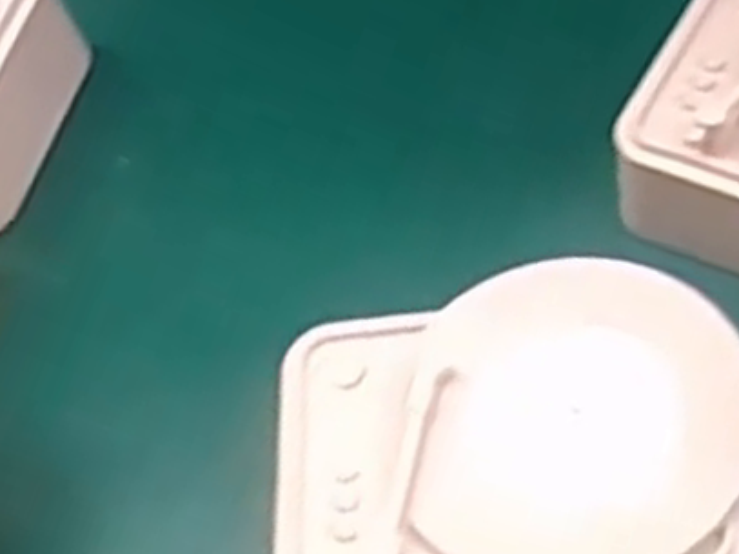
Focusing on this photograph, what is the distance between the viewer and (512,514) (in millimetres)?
357

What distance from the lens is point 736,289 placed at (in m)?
0.47

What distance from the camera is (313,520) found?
373 millimetres

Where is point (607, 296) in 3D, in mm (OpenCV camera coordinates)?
(68, 5, 386)

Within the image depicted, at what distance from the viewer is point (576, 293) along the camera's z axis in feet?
1.27

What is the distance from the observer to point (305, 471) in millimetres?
382

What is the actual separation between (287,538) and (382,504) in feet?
0.09

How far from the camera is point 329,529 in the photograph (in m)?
0.37

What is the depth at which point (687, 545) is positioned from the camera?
1.123 ft

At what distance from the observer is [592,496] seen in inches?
14.03

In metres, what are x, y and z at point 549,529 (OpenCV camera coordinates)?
(0.047, 0.067, 0.354)

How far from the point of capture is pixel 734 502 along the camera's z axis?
34.5 cm

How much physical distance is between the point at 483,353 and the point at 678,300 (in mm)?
58

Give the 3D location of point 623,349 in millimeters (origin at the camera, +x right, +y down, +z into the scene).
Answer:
(71, 20, 376)
